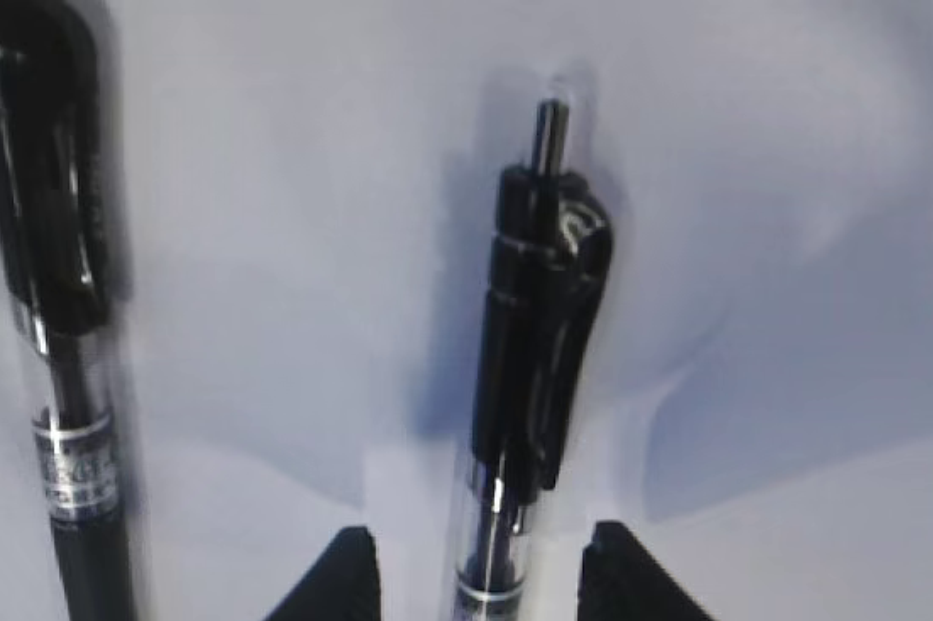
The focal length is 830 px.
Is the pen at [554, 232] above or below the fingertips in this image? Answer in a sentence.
The pen at [554, 232] appears above the fingertips in the image.
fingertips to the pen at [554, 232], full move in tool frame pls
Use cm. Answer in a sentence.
The arm brings its fingertips to the pen at [554, 232] by translating the gripper 1.1 centimeters to the right, 4.6 centimeters up and 0.4 centimeters forward.
